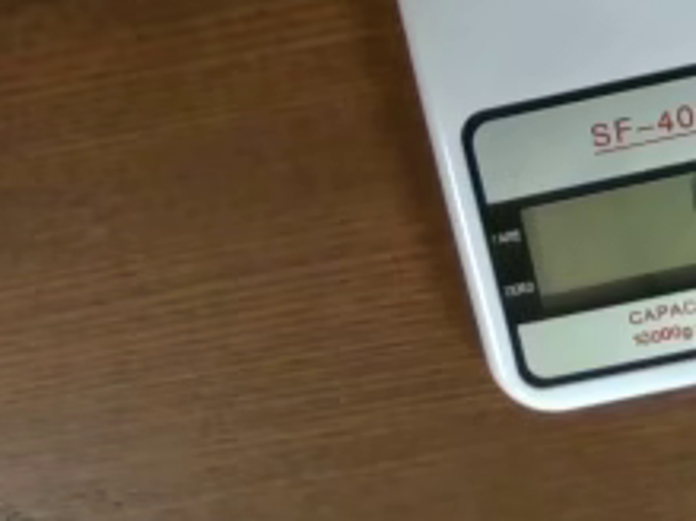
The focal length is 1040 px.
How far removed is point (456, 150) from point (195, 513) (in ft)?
0.343

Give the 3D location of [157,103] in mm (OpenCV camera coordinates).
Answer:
(-38, -32, 221)

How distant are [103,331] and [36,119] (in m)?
0.046

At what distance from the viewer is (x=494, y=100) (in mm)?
184

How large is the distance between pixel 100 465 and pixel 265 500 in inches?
1.45

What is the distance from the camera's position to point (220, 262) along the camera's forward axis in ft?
0.738

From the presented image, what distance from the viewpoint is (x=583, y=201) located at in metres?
0.187

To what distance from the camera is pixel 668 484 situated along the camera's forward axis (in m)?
0.214

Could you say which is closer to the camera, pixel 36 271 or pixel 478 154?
pixel 478 154

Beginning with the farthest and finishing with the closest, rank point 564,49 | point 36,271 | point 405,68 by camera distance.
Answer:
1. point 36,271
2. point 405,68
3. point 564,49

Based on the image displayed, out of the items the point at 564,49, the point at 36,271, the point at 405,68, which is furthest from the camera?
the point at 36,271

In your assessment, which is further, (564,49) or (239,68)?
(239,68)

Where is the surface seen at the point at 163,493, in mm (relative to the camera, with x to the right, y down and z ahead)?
(-39, 51, 239)

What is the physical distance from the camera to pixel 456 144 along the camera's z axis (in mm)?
187

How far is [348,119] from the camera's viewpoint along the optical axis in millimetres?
213

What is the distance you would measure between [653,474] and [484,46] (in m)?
0.099

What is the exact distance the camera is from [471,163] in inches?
7.40

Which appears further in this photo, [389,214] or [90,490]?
[90,490]

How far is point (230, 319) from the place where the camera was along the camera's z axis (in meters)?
0.227

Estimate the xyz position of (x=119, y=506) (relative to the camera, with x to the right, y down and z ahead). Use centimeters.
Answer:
(-4.9, 5.4, 24.1)

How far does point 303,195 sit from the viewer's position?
0.218 metres

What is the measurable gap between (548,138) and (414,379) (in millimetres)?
64

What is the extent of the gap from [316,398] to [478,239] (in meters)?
0.057
